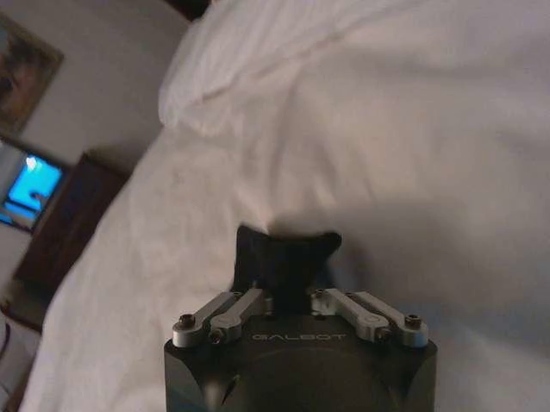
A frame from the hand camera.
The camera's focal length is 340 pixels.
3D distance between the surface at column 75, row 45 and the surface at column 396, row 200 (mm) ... 3570
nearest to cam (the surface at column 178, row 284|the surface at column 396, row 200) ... surface at column 396, row 200
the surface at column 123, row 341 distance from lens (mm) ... 515
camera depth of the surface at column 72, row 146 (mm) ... 3088
